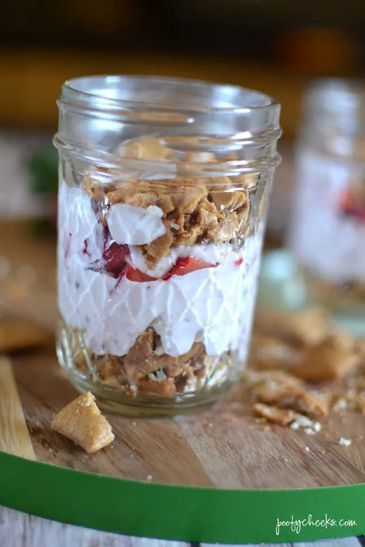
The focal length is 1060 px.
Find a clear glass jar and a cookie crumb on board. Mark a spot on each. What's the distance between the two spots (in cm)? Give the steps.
Clear glass jar: pixel (160, 236), depth ≈ 30.8 cm
Cookie crumb on board: pixel (83, 424), depth ≈ 31.2 cm
Difference across the image ≈ 6.0 cm
Depth difference = 31.2 − 30.8 = 0.4 cm
Distance = √(difference across the image² + depth difference²) = √(6.0² + 0.4²) = 6.0 cm
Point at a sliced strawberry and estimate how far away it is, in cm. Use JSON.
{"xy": [187, 266], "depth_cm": 31.4}
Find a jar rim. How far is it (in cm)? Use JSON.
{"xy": [151, 86], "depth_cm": 36.7}
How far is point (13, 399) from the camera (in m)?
0.338
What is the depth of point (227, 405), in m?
0.351
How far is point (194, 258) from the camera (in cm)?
31.4
